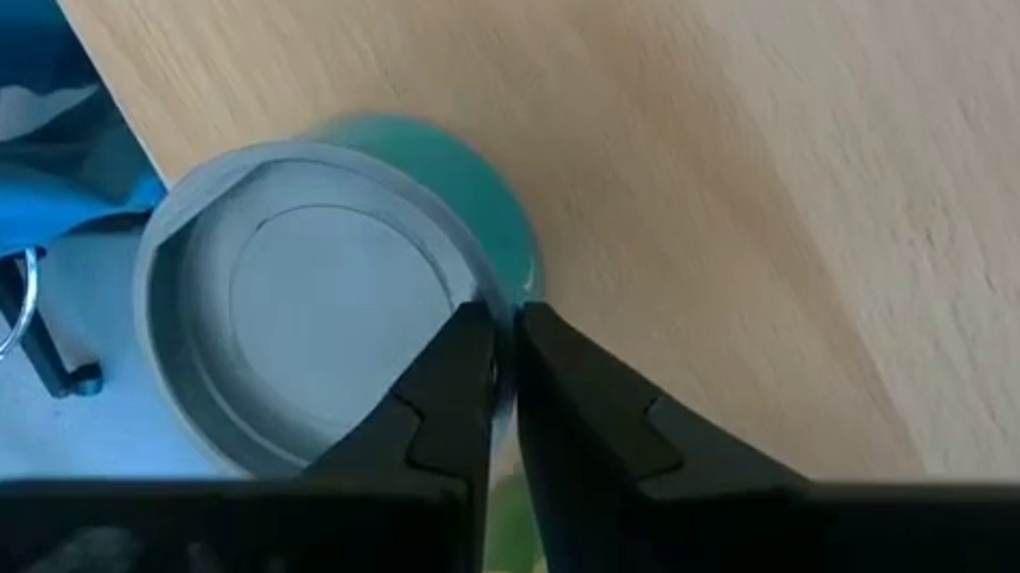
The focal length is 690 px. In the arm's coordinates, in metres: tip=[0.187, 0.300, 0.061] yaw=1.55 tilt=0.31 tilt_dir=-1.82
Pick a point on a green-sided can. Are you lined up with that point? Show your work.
Green-sided can: at (321, 328)
Spot straight below the gripper: (537, 269)
Offset right in the picture ~ -0.033 m
Offset up in the picture ~ -0.006 m
Picture right, in the arm's axes = (cos(yaw), sin(yaw)) = (cos(1.55), sin(1.55)) = (0.021, 1.000)
Picture up, in the arm's axes = (-sin(yaw), cos(yaw)) = (-1.000, 0.021)
Move = offset right * picture right + offset up * picture up = -0.033 * (0.021, 1.000) + (-0.006) * (-1.000, 0.021) = (0.005, -0.033) m
Target = tip + move = (0.187, 0.300) + (0.005, -0.033) = (0.192, 0.267) m
Length of the move = sqrt(0.005**2 + (-0.033)**2) = 0.033 m
Lined up (within 0.02 m)? 0.033 >= 0.02, so no
